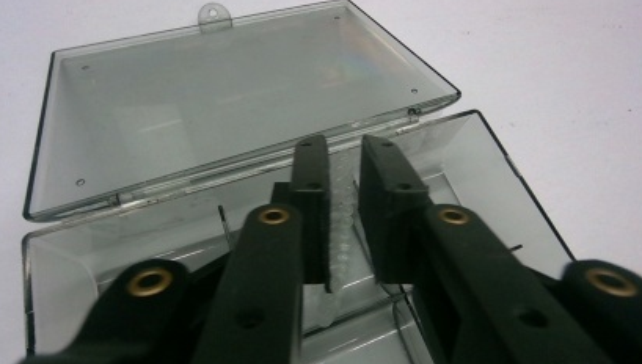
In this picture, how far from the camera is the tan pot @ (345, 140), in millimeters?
The camera can't see the tan pot from here.
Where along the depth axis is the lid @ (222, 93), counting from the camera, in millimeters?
The lid @ (222, 93) is at a depth of 197 mm.
